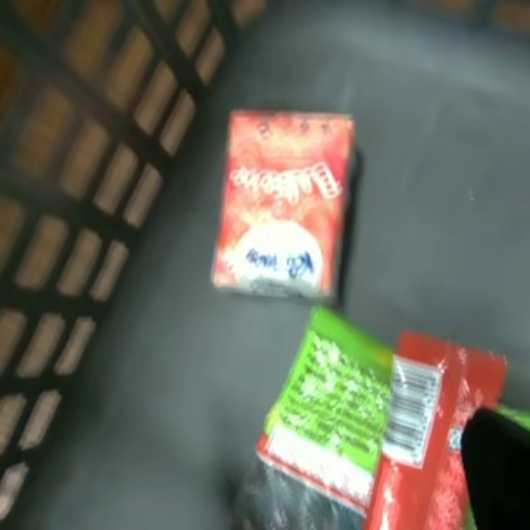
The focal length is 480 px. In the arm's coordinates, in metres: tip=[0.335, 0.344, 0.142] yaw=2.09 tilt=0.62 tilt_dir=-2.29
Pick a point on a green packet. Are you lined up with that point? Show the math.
Green packet: at (326, 420)
Where the gripper would land if it went straight down: (285, 376)
Offset right in the picture ≈ 0.017 m
Offset up in the picture ≈ -0.014 m
Picture right, in the arm's axes = (cos(yaw), sin(yaw)) = (cos(2.09), sin(2.09)) = (-0.496, 0.868)
Picture up, in the arm's axes = (-sin(yaw), cos(yaw)) = (-0.868, -0.496)
Move = offset right × picture right + offset up × picture up = 0.017 × (-0.496, 0.868) + (-0.014) × (-0.868, -0.496) = (0.004, 0.022) m
Goal = tip + move = (0.335, 0.344) + (0.004, 0.022) = (0.339, 0.366) m
Distance to move = √(0.004² + 0.022²) = 0.022 m
Lined up (within 0.02 m)? 0.022 ≥ 0.02, so no
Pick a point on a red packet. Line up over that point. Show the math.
Red packet: at (290, 146)
Where the gripper would land if it went straight down: (285, 376)
Offset right in the picture ≈ 0.004 m
Offset up in the picture ≈ 0.096 m
Picture right, in the arm's axes = (cos(yaw), sin(yaw)) = (cos(2.09), sin(2.09)) = (-0.496, 0.868)
Picture up, in the arm's axes = (-sin(yaw), cos(yaw)) = (-0.868, -0.496)
Move = offset right × picture right + offset up × picture up = 0.004 × (-0.496, 0.868) + 0.096 × (-0.868, -0.496) = (-0.085, -0.044) m
Goal = tip + move = (0.335, 0.344) + (-0.085, -0.044) = (0.250, 0.300) m
Distance to move = √((-0.085)² + (-0.044)²) = 0.096 m
Lined up already (within 0.02 m)? 0.096 ≥ 0.02, so no
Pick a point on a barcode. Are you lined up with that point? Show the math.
Barcode: at (414, 384)
Where the gripper would land if it went straight down: (285, 376)
Offset right in the picture ≈ 0.048 m
Offset up in the picture ≈ 0.003 m
Picture right, in the arm's axes = (cos(yaw), sin(yaw)) = (cos(2.09), sin(2.09)) = (-0.496, 0.868)
Picture up, in the arm's axes = (-sin(yaw), cos(yaw)) = (-0.868, -0.496)
Move = offset right × picture right + offset up × picture up = 0.048 × (-0.496, 0.868) + 0.003 × (-0.868, -0.496) = (-0.026, 0.040) m
Goal = tip + move = (0.335, 0.344) + (-0.026, 0.040) = (0.309, 0.384) m
Distance to move = √((-0.026)² + 0.040²) = 0.048 m
Lined up (within 0.02 m)? 0.048 ≥ 0.02, so no
